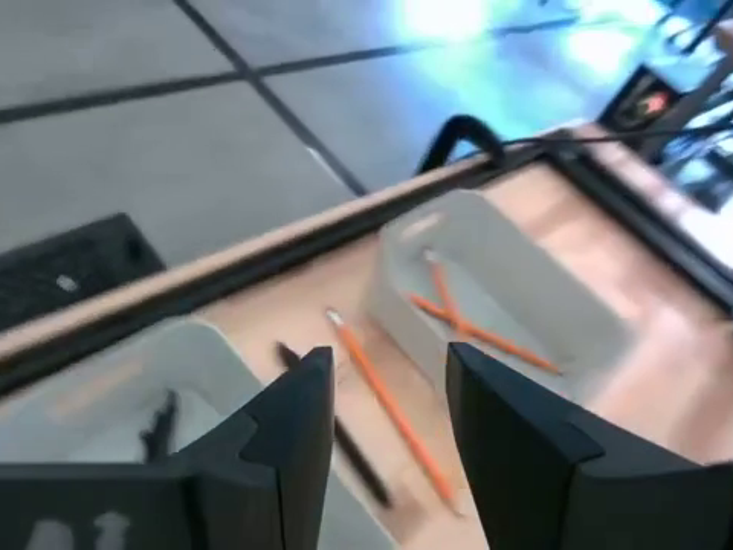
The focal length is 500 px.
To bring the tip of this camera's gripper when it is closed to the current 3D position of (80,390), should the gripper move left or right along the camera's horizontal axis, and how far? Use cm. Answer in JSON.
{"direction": "left", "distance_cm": 16.4}

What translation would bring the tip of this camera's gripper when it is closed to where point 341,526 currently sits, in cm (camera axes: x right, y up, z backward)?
(-1.9, -12.3, -17.0)

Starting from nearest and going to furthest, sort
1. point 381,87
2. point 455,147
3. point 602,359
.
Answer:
point 602,359 < point 455,147 < point 381,87

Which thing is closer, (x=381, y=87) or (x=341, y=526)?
(x=341, y=526)

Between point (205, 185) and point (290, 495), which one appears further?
point (205, 185)

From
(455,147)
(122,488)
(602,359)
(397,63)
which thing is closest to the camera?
(122,488)

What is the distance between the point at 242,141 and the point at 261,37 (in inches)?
31.64

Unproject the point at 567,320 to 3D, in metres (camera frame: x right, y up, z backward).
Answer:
(0.179, -0.040, -0.451)

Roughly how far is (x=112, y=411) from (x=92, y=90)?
183.0cm

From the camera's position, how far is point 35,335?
322mm

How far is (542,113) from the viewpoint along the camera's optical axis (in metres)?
2.703

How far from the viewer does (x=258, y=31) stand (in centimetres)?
234.0

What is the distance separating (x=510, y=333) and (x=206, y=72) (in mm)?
1955

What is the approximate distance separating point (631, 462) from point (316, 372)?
0.051 meters

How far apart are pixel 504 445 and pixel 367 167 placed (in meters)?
1.922

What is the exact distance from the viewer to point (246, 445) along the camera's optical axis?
6.2cm

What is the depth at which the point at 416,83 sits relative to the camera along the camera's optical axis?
2491 millimetres

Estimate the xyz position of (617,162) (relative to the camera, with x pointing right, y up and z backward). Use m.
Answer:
(0.369, 0.165, -0.745)

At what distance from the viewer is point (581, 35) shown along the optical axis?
364.5cm

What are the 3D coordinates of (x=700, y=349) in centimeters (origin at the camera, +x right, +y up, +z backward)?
(36.3, -8.1, -55.2)

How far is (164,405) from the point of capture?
327 millimetres

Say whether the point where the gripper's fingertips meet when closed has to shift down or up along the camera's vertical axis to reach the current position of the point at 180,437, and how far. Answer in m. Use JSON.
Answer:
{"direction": "down", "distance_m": 0.088}

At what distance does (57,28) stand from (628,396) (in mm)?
2324

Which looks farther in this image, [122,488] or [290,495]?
[290,495]

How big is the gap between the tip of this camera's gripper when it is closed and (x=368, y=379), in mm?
294

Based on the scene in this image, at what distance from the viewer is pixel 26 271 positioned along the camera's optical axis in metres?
0.641

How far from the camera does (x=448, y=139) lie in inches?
25.15
